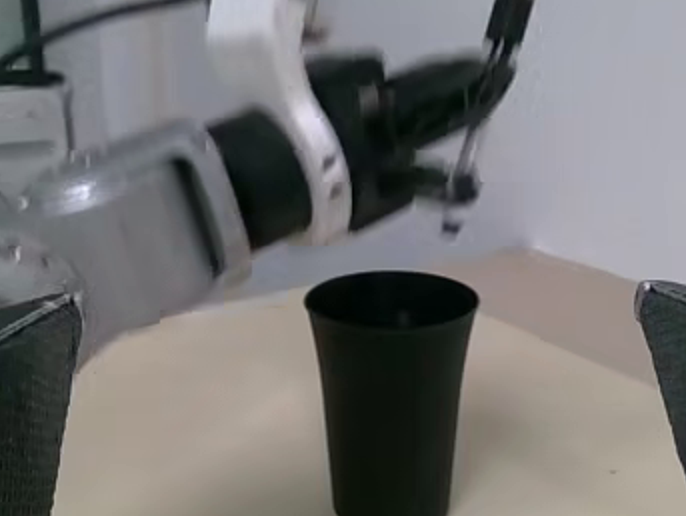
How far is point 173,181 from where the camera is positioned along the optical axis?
239 millimetres

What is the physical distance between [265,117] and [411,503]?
20.7cm

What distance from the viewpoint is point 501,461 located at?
17.75 inches

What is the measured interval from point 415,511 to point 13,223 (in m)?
0.248

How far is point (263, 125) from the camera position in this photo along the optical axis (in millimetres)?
267

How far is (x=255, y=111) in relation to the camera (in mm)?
271

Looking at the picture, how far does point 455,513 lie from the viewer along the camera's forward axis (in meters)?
0.404

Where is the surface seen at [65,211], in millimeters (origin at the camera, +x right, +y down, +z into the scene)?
(-79, -13, 220)

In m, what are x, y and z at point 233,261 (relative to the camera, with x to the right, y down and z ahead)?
(-0.036, 0.001, 0.254)

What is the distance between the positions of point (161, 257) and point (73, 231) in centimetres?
2.9

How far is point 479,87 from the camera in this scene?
1.058 feet

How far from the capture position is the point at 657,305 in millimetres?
101

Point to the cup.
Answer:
(389, 397)

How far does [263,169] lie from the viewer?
26.1cm
